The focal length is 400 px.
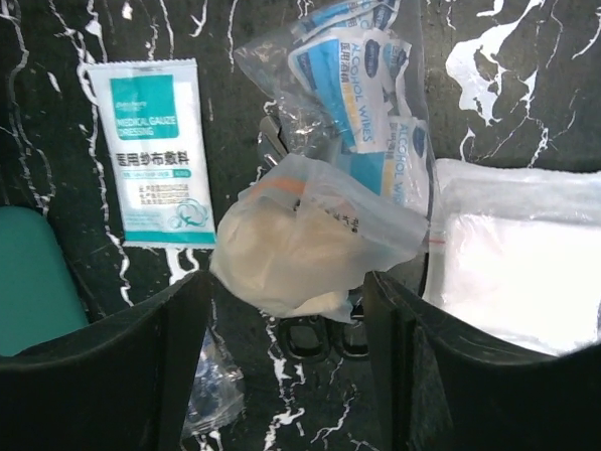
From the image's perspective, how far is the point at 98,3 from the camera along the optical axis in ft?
0.665

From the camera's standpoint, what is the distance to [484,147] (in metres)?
0.188

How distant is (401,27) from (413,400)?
0.145 m

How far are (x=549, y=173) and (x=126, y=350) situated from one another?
18.3 cm

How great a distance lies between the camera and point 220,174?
21.7cm

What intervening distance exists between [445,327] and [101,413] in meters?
0.070

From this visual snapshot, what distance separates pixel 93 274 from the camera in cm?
25.4

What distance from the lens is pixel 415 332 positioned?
0.087 metres

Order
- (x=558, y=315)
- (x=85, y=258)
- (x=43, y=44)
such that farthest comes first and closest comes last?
(x=85, y=258) > (x=43, y=44) > (x=558, y=315)

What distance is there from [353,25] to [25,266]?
0.215 m

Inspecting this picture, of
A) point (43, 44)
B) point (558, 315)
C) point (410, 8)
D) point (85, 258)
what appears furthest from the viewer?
point (85, 258)

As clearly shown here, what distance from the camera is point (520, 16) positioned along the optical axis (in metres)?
0.169

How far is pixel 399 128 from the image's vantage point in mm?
175

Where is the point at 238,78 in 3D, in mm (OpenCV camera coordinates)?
(-31, -74, 201)

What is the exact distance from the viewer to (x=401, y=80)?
0.170m

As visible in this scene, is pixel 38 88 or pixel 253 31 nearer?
pixel 253 31

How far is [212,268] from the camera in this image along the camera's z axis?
0.618ft

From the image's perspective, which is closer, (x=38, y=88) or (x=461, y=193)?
(x=461, y=193)

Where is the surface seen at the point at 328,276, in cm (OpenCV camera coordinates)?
(1.2, 2.1, 16.4)

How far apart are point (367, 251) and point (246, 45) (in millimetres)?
118

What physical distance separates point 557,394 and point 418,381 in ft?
0.140

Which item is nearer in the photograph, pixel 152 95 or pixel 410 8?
pixel 410 8

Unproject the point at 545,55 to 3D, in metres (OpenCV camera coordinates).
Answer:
(0.108, -0.075, 0.172)
